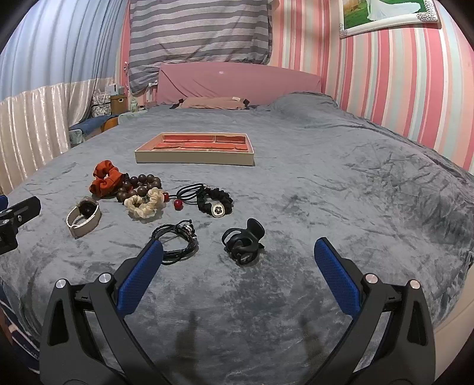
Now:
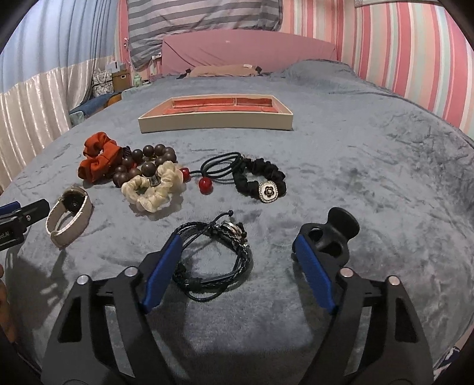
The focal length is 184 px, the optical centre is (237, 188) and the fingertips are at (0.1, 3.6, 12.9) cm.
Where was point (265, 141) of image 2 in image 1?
[228, 175]
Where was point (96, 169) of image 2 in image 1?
[104, 188]
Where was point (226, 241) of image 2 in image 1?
[185, 236]
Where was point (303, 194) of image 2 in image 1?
[245, 213]
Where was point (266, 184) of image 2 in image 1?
[217, 205]
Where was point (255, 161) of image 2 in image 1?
[214, 190]
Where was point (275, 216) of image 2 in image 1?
[219, 225]
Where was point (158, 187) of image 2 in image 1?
[147, 203]
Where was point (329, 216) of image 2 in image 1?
[247, 224]
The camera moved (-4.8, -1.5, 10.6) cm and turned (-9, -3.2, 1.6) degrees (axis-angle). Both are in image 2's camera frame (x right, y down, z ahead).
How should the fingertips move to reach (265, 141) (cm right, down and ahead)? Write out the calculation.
Match in image 1: (228, 175)
Lens distortion: small
Without the rotation = (228, 175) rotated by (9, 3.2, -1.6) degrees = (237, 146)
Shift in x = 237 - 265 = -28 px
Pixels from centre = 237 - 237 = 0 px
Depth = (focal length × move right - pixels from centre × move ahead) / shift = (184 × (-4.8) - 0 × 10.6) / (-28) = (-883.2 - 0) / (-28) = -883.2 / (-28) = 31.5 cm
Right of the camera ≈ 5.1 cm
Down from the camera ≈ -8.3 cm
Offset = (right, down, depth) - fingertips = (5.1, -8.3, 31.5) - (0.1, 3.6, 12.9) = (5.0, -11.9, 18.6) cm
Between the fingers? no
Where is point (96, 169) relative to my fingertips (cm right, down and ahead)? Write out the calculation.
Match in image 1: (104, 188)
Lens distortion: too large to triangulate
Depth ≈ 20.6 cm
Right of the camera ≈ -20.2 cm
Down from the camera ≈ -2.7 cm
Offset = (right, down, depth) - fingertips = (-20.2, -2.7, 20.6) - (0.1, 3.6, 12.9) = (-20.3, -6.3, 7.7) cm
Between the fingers? no
